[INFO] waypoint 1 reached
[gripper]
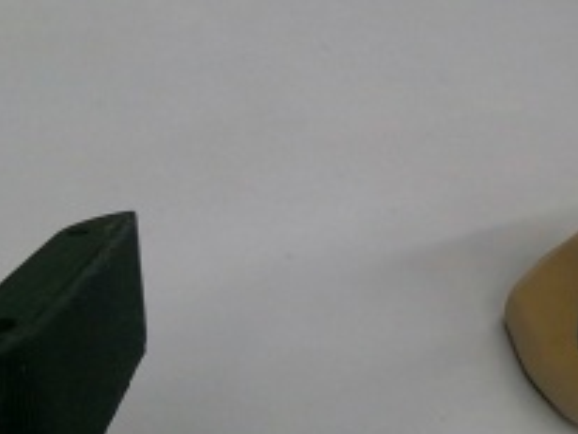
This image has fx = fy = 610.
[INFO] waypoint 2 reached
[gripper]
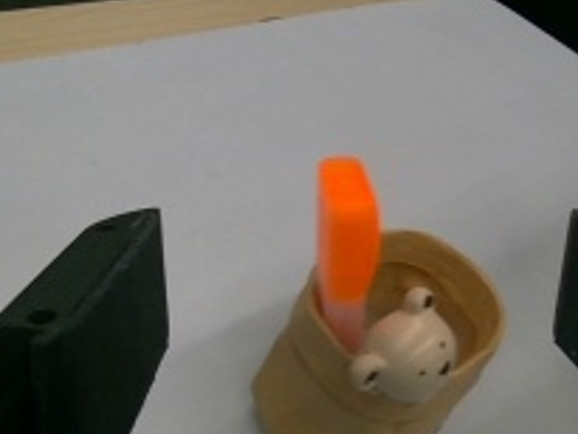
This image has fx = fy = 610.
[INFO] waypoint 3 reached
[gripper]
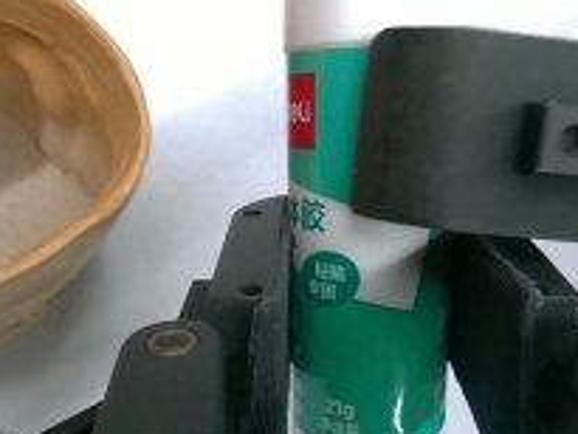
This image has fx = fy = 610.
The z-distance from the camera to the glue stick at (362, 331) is 9.2 cm.
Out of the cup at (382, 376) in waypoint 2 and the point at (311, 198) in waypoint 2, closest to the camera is the cup at (382, 376) in waypoint 2.
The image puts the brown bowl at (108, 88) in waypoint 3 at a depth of 14.0 cm.
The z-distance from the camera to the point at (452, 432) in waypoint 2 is 26.8 cm.
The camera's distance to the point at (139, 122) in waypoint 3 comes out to 13.3 cm.
